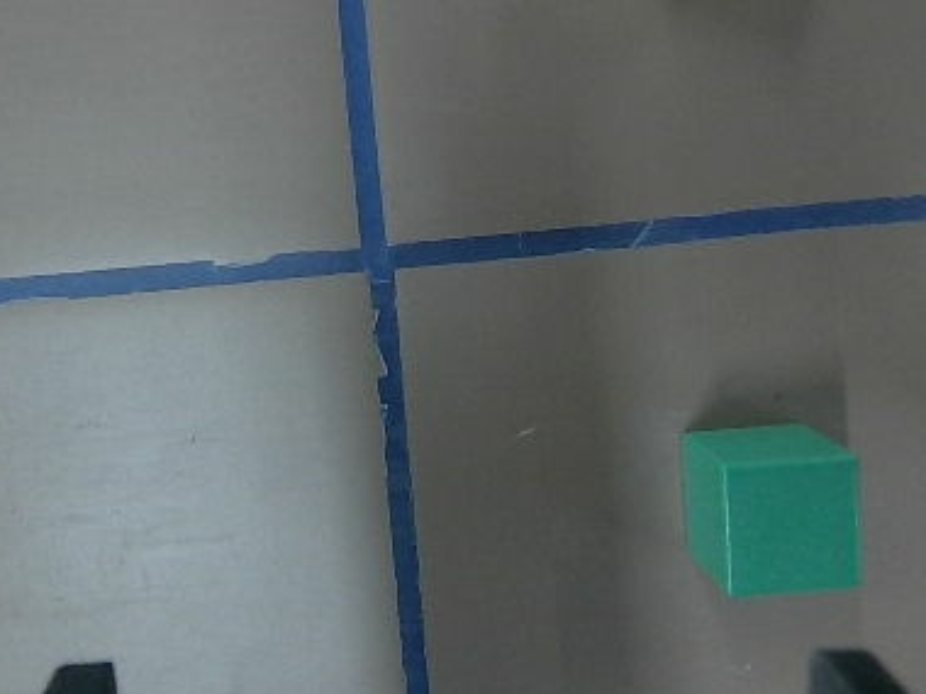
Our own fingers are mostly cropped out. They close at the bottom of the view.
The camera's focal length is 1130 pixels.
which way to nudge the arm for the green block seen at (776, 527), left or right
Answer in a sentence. The lateral correction needed for the green block seen at (776, 527) is to the right.
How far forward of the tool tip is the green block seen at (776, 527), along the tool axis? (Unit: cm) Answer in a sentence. Measured along the approach axis, the fingertips are short of the green block seen at (776, 527) by 23.4 cm.
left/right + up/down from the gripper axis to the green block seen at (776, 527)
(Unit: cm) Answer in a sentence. The in-plane displacement from the gripper axis to the green block seen at (776, 527) amounts to 13.0 cm right and 5.7 cm down.
